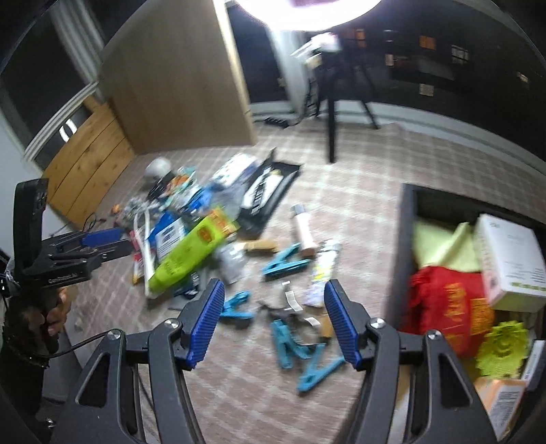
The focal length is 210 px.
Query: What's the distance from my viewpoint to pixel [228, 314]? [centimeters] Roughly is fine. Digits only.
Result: 23
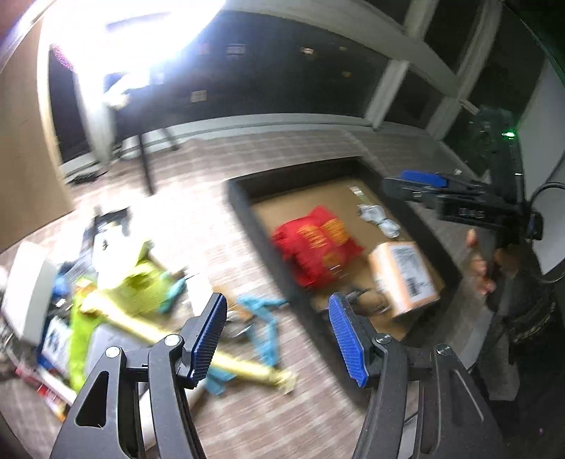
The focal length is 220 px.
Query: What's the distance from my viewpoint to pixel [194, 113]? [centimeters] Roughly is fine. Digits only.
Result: 43
